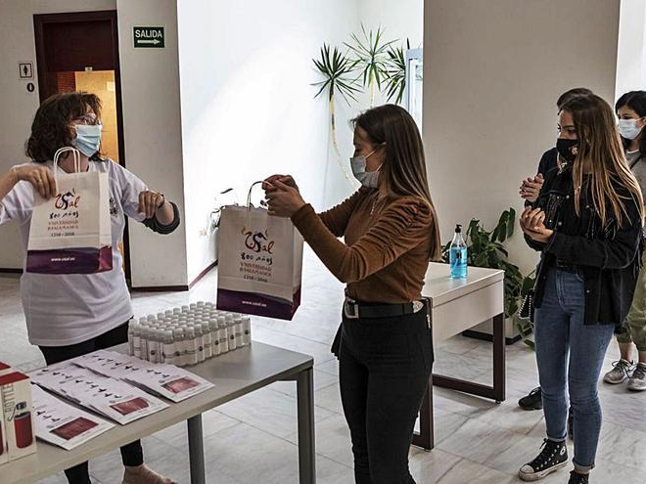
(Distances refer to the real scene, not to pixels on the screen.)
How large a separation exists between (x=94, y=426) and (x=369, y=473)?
854 mm

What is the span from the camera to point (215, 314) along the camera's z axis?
89.3 inches

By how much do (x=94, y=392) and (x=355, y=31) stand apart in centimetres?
772

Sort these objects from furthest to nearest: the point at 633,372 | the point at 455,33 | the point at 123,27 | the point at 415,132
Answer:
the point at 123,27
the point at 455,33
the point at 633,372
the point at 415,132

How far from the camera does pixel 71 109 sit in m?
2.30

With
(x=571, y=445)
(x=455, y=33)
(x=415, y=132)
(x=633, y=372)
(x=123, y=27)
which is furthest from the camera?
(x=123, y=27)

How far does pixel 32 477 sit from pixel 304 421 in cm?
84

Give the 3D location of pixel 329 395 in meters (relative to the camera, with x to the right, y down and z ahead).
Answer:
(0.04, 0.83, 3.71)

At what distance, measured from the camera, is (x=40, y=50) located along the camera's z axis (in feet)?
21.1

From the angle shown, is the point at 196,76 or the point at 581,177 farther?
the point at 196,76

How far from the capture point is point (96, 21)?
20.0 ft

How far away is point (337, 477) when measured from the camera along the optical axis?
2.85 metres

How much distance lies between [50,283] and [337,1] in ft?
23.2

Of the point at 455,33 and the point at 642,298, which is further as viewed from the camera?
the point at 455,33

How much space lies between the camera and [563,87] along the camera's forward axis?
13.4ft

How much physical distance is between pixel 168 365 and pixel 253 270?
377 millimetres

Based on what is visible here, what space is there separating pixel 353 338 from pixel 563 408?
1162 mm

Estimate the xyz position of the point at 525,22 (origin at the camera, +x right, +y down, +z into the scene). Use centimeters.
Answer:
(124, -136, 418)

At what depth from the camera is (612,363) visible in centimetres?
401

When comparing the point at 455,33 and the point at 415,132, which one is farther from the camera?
the point at 455,33

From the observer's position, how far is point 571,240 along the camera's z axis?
2325 mm

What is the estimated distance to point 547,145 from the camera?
4179mm

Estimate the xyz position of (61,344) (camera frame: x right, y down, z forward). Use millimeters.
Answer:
(-854, 336, 2305)
